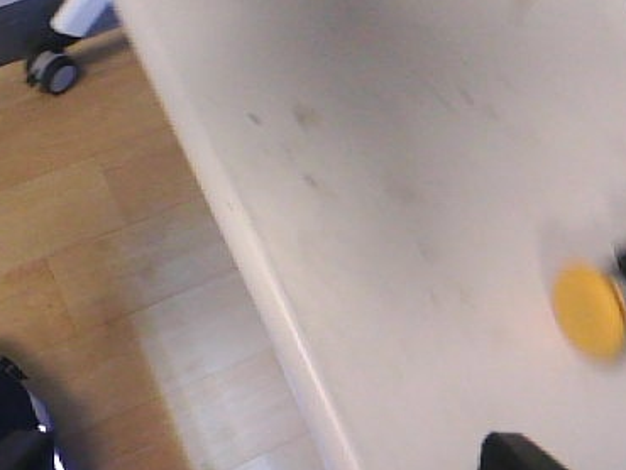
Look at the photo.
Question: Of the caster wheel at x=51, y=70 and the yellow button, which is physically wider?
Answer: The caster wheel

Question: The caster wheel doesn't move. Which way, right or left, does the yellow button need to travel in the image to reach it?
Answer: Left

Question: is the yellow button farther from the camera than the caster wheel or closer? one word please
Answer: Closer

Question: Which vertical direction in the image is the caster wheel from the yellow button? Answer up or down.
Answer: Up

